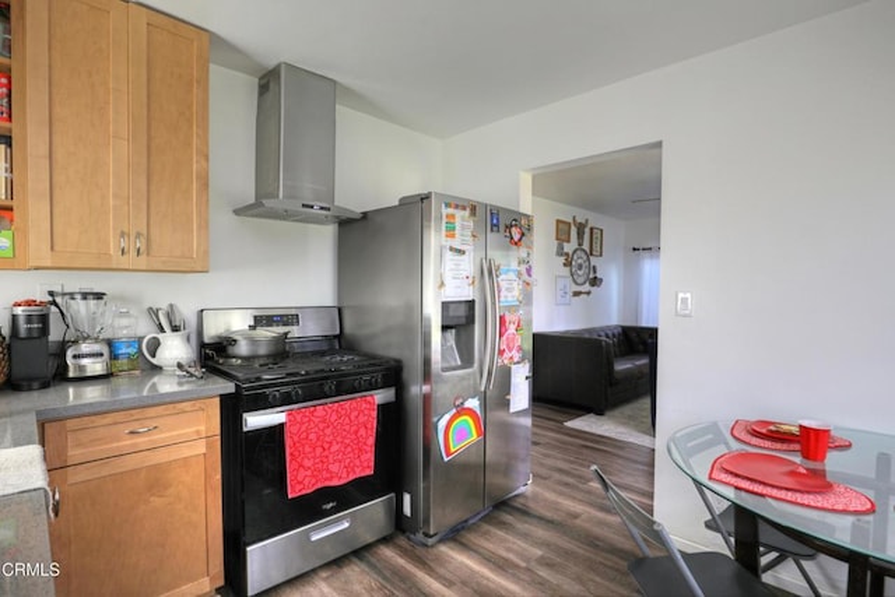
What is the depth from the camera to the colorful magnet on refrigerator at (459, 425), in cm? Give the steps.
Edge pixels: (477, 396), (443, 460)
Actual size parallel to the image plane ~ 38.8 cm
Apparent size = sqrt((477 - 443)**2 + (460 - 396)**2) = 72 px
Focal length ~ 450 px
Distance = focal length * actual size / apparent size = 450 * 38.8 / 72 = 242.5 cm
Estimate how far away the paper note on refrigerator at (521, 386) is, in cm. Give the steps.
Edge pixels: (520, 362), (519, 411)
Actual size parallel to the image plane ~ 30.4 cm
Apparent size = sqrt((520 - 519)**2 + (411 - 362)**2) = 49 px
Distance = focal length * actual size / apparent size = 450 * 30.4 / 49 = 279.2 cm
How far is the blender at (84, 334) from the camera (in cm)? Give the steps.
Edge pixels: (78, 290), (81, 379)
Actual size parallel to the image plane ~ 38.9 cm
Apparent size = sqrt((81 - 78)**2 + (379 - 290)**2) = 89 px
Distance = focal length * actual size / apparent size = 450 * 38.9 / 89 = 196.7 cm
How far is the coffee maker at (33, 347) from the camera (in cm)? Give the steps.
Edge pixels: (30, 305), (31, 389)
Actual size parallel to the image plane ~ 32.6 cm
Apparent size = sqrt((31 - 30)**2 + (389 - 305)**2) = 84 px
Distance = focal length * actual size / apparent size = 450 * 32.6 / 84 = 174.6 cm
